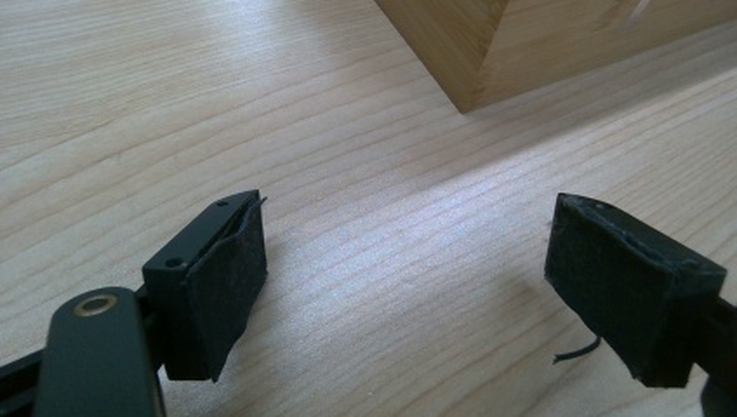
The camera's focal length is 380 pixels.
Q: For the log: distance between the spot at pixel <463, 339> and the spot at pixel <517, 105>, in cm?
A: Just about 9.1 cm.
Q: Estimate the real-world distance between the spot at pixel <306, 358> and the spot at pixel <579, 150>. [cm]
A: Roughly 11.7 cm in a straight line.
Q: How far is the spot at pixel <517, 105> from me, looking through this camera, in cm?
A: Its depth is about 14.4 cm.
